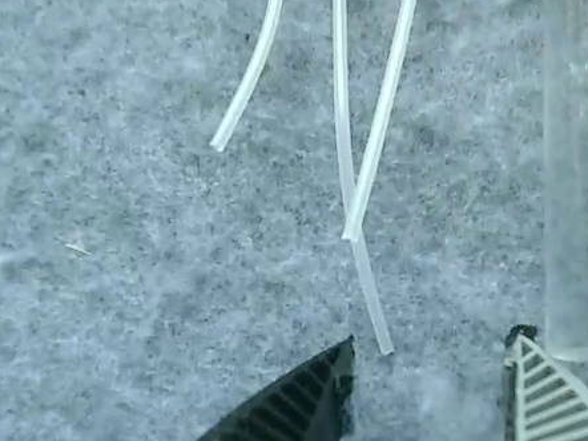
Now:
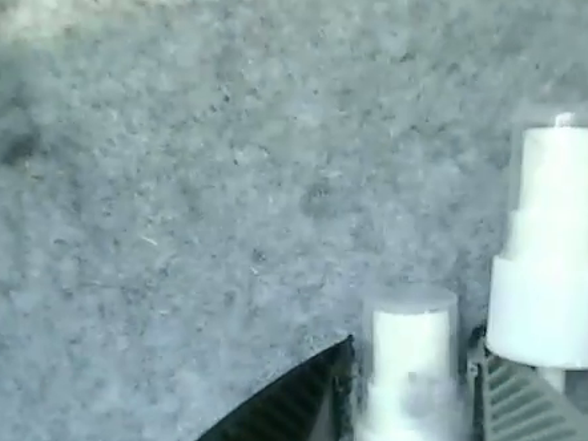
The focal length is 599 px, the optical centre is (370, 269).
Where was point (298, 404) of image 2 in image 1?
on the gripper
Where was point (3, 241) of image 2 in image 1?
out of view
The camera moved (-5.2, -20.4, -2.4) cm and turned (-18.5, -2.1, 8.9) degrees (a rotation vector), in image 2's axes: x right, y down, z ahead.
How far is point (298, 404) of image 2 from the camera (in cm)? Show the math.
Same point in image 1: it moves with the camera, so can't triangulate
Depth by eye ≈ 11.1 cm
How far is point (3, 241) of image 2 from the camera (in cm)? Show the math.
Same point in image 1: out of view, so can't triangulate
Depth by eye ≈ 12.1 cm
